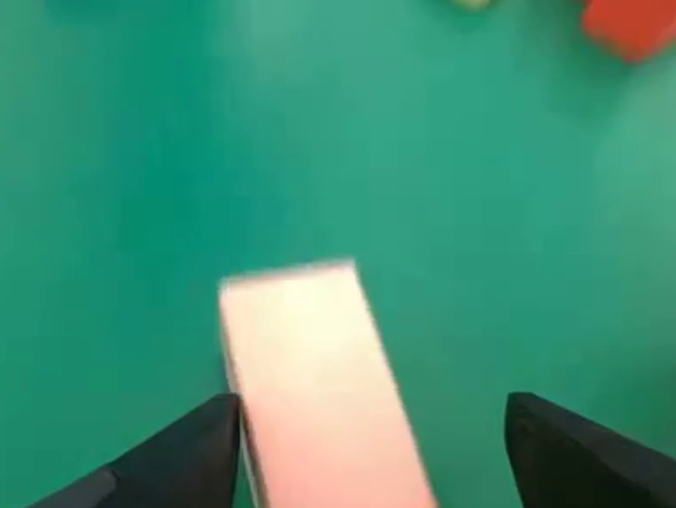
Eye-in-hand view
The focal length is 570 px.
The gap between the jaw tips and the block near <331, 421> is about 0.6 inches.
